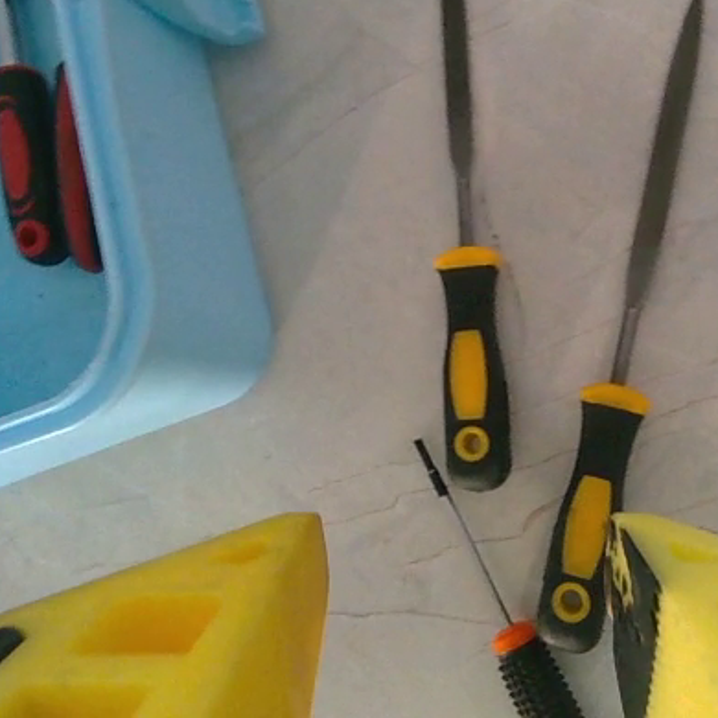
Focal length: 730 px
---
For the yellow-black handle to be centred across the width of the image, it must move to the left.
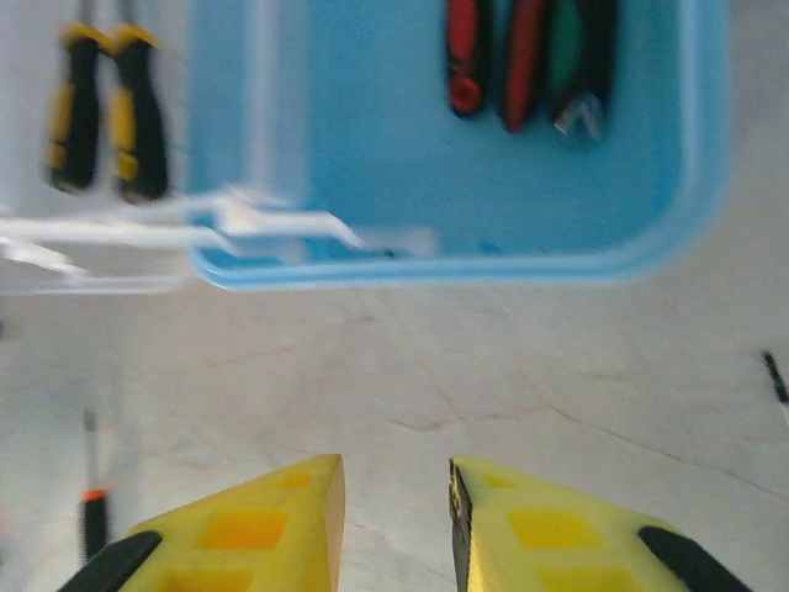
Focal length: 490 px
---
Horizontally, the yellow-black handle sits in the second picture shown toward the left.
